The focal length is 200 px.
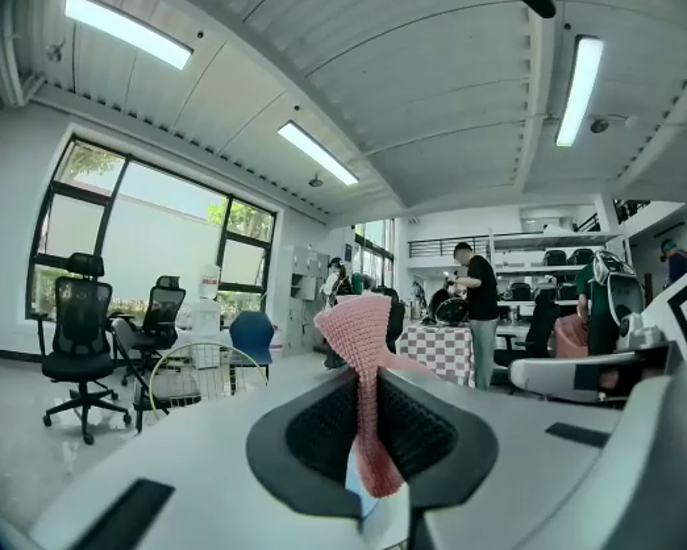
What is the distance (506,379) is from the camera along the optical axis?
1675 mm

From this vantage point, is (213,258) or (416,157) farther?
(213,258)

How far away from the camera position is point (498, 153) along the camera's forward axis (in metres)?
1.800

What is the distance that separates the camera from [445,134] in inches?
69.63

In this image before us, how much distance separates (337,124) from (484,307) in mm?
2278

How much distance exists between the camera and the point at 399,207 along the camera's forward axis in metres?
3.296

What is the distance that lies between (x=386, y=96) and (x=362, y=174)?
134.0 centimetres

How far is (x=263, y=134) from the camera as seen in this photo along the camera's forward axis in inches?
81.58

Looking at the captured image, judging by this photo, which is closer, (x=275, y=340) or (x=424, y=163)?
(x=424, y=163)

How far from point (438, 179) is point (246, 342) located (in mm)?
3255

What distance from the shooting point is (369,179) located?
289.1 centimetres

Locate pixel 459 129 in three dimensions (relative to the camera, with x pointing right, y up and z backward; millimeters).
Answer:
(1187, 1528, -1582)

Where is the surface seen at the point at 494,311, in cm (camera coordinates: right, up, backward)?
(138.5, -34.9, -153.8)

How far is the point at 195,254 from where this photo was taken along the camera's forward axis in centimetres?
257.6

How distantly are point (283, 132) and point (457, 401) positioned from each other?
217.7cm

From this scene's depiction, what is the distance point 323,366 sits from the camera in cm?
266.4

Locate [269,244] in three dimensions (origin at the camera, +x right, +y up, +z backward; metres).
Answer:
(-1.372, 0.561, -3.563)

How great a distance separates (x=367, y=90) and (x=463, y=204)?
7.256ft

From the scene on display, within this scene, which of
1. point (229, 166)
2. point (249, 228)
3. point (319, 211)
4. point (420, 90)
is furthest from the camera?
point (319, 211)

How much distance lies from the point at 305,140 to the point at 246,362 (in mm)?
2113

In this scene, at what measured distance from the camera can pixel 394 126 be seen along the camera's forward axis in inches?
71.31

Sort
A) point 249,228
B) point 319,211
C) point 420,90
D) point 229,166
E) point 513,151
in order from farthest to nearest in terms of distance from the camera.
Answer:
point 319,211 > point 249,228 > point 229,166 > point 513,151 > point 420,90

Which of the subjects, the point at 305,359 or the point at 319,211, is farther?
the point at 319,211
